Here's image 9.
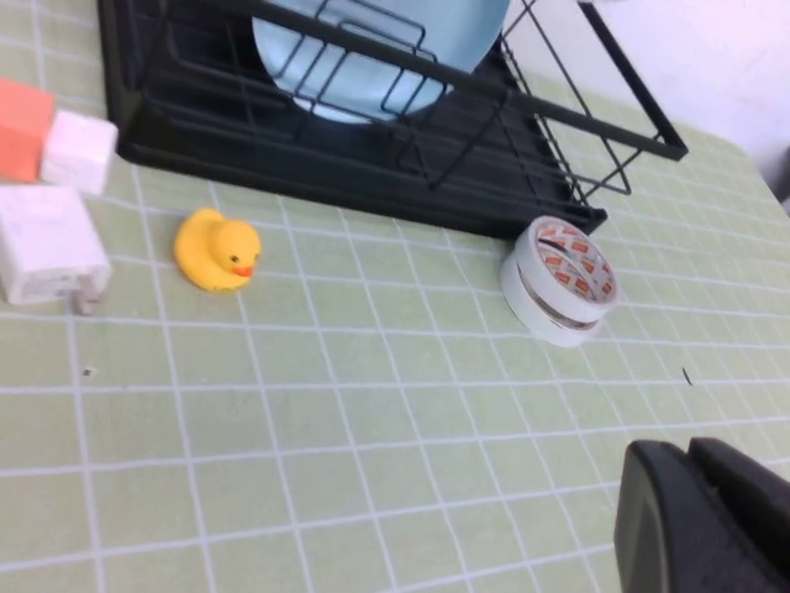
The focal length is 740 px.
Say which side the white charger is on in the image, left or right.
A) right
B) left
B) left

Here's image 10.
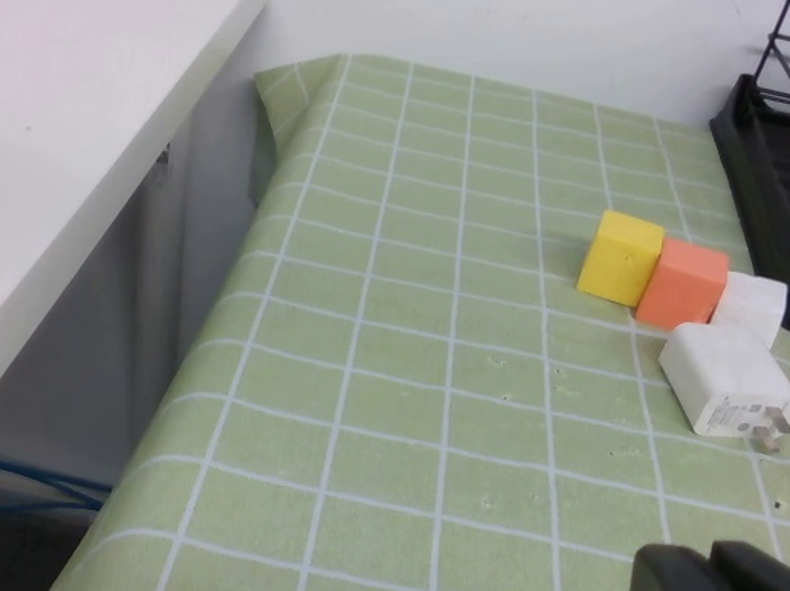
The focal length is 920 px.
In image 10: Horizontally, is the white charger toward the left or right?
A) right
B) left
A) right

